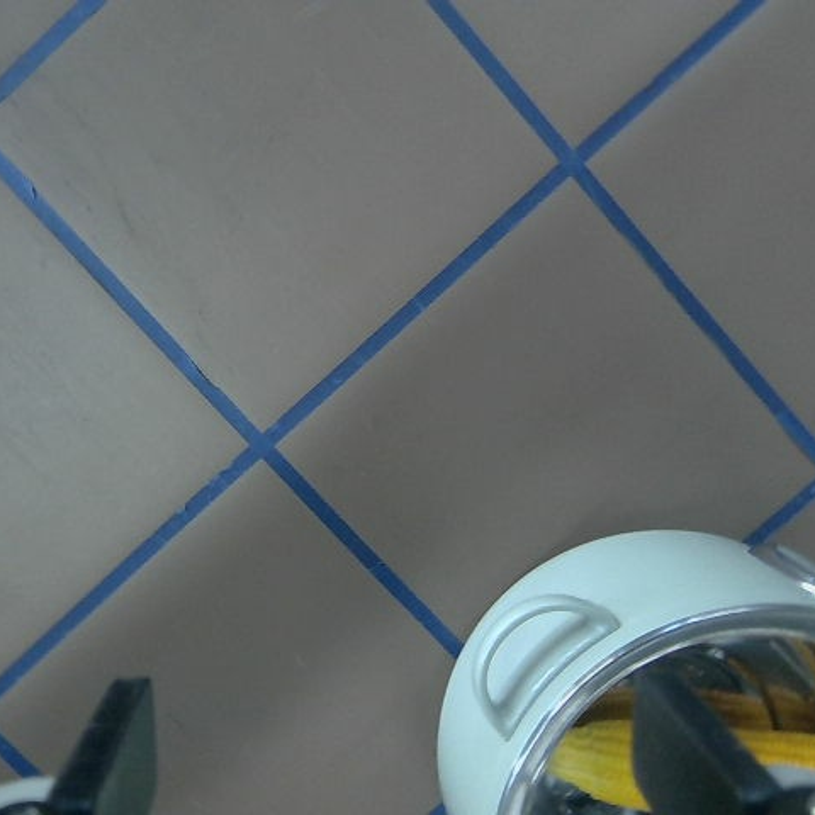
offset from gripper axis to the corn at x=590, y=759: 125 millimetres to the right / 150 millimetres down.
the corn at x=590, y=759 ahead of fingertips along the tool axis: 233 millimetres.
